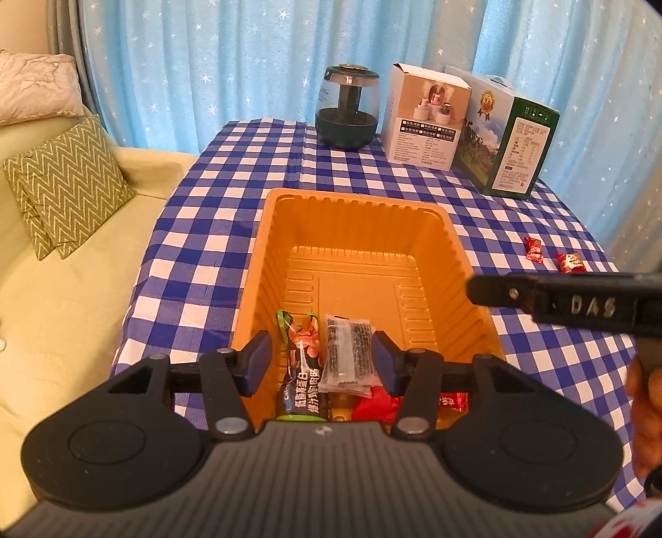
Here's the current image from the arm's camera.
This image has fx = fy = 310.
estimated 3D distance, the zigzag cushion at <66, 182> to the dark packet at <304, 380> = 0.991 m
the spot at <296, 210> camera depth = 0.346 m
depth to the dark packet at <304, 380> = 0.234 m
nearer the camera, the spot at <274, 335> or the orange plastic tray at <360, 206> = The spot at <274, 335>
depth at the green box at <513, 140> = 0.436 m
